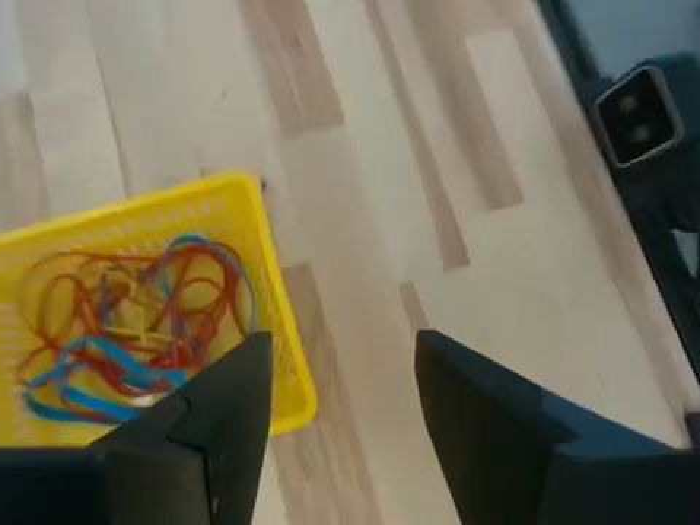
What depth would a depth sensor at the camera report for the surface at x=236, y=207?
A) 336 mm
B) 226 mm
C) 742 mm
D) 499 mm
B) 226 mm
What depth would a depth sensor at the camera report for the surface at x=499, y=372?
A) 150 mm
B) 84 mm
B) 84 mm
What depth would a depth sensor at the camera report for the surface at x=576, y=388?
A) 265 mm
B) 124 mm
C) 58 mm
A) 265 mm
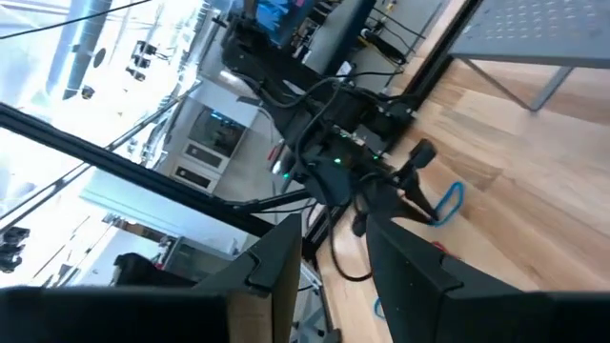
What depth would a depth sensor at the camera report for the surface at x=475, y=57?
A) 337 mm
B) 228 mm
A) 337 mm
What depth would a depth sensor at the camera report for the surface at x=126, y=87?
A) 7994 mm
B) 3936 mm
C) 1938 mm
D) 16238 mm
B) 3936 mm
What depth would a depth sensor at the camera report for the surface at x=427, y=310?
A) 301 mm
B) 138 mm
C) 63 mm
C) 63 mm
